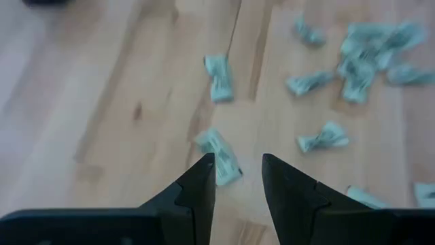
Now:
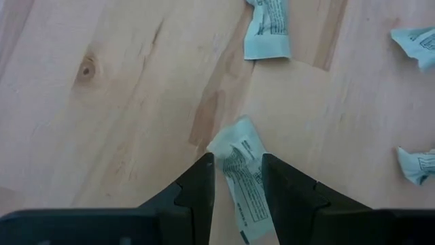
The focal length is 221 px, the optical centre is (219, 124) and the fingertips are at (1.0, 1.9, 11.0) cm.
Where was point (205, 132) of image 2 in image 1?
[193, 137]
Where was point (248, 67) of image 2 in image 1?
[213, 105]
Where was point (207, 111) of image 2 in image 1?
[194, 127]
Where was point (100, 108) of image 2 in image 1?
[144, 130]
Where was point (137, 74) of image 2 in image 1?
[161, 112]
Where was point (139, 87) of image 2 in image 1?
[162, 118]
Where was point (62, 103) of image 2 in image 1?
[127, 128]
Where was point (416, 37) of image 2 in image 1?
[298, 80]
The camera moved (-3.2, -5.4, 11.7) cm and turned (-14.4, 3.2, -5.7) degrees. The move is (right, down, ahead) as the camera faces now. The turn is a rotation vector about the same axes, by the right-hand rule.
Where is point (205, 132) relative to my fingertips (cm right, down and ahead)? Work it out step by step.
Match in image 1: (193, 137)
Lens distortion: small
Without the rotation = (193, 137) rotated by (14.4, -3.2, 5.7) degrees = (181, 77)
Parallax in y = 77 - 132 = -55 px
Pixels from centre = 77 - 124 = -47 px
Depth = (focal length * move down - pixels from centre * move ahead) / parallax = (221 * (-5.4) - (-47) * 11.7) / (-55) = (-1193.4 - (-549.9)) / (-55) = -643.5 / (-55) = 11.7 cm
Right of the camera = (x - centre x) * depth / focal length = (205 - 219) * 11.7 / 221 = -0.7 cm
Down from the camera = (y - centre y) * depth / focal length = (132 - 124) * 11.7 / 221 = 0.4 cm
Offset = (right, down, depth) - fingertips = (-0.7, 0.4, 11.7) - (1.0, 1.9, 11.0) = (-1.7, -1.5, 0.7) cm
Would closing now pinch that exact spot? maybe
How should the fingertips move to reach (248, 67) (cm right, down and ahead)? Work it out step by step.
Match in image 1: (213, 105)
Lens distortion: small
Without the rotation = (213, 105) rotated by (14.4, -3.2, 5.7) degrees = (205, 45)
Parallax in x = 205 - 248 = -43 px
Pixels from centre = 205 - 219 = -14 px
Depth = (focal length * move right - pixels from centre * move ahead) / parallax = (221 * (-3.2) - (-14) * 11.7) / (-43) = (-707.2 - (-163.8)) / (-43) = -543.4 / (-43) = 12.6 cm
Right of the camera = (x - centre x) * depth / focal length = (248 - 219) * 12.6 / 221 = 1.7 cm
Down from the camera = (y - centre y) * depth / focal length = (67 - 124) * 12.6 / 221 = -3.2 cm
Offset = (right, down, depth) - fingertips = (1.7, -3.2, 12.6) - (1.0, 1.9, 11.0) = (0.7, -5.1, 1.6) cm
Would closing now pinch that exact spot? no
